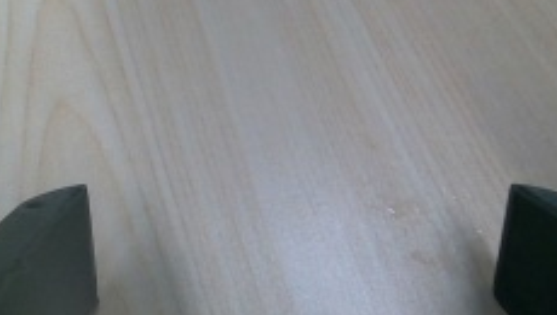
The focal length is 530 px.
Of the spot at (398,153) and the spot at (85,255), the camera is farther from the spot at (398,153).
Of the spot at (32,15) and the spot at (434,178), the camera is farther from the spot at (32,15).
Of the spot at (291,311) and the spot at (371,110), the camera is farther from the spot at (371,110).
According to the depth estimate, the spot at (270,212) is 0.111 m from the camera.
